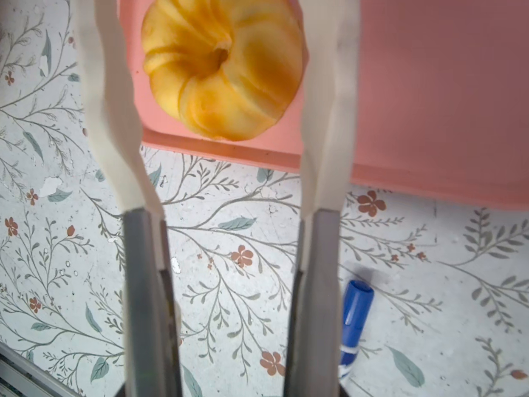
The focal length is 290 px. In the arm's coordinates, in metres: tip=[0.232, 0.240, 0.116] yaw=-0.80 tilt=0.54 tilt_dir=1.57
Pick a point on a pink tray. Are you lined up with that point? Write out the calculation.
Pink tray: pixel (503, 49)
Where the gripper would land: (290, 266)
Gap right in the image ≈ 0.100 m
Gap up in the image ≈ 0.111 m
Image right, in the arm's axes = (cos(yaw), sin(yaw)) = (cos(-0.80), sin(-0.80)) = (0.697, -0.717)
Image up, in the arm's axes = (-sin(yaw), cos(yaw)) = (0.717, 0.697)
Move = gap right * image right + gap up * image up = 0.100 * (0.697, -0.717) + 0.111 * (0.717, 0.697) = (0.149, 0.006) m
Goal = tip + move = (0.232, 0.240) + (0.149, 0.006) = (0.381, 0.246) m
Distance to move = sqrt(0.149^2 + 0.006^2) = 0.149 m
Lined up (within 0.02 m)? 0.149 >= 0.02, so no
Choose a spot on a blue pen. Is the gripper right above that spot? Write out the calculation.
Blue pen: pixel (358, 297)
Where the gripper would land: (290, 266)
Gap right in the image ≈ 0.041 m
Gap up in the image ≈ -0.008 m
Image right, in the arm's axes = (cos(yaw), sin(yaw)) = (cos(-0.80), sin(-0.80)) = (0.697, -0.717)
Image up, in the arm's axes = (-sin(yaw), cos(yaw)) = (0.717, 0.697)
Move = gap right * image right + gap up * image up = 0.041 * (0.697, -0.717) + (-0.008) * (0.717, 0.697) = (0.023, -0.035) m
Goal = tip + move = (0.232, 0.240) + (0.023, -0.035) = (0.255, 0.205) m
Distance to move = sqrt(0.023^2 + (-0.035)^2) = 0.042 m
Lined up (within 0.02 m)? 0.042 >= 0.02, so no
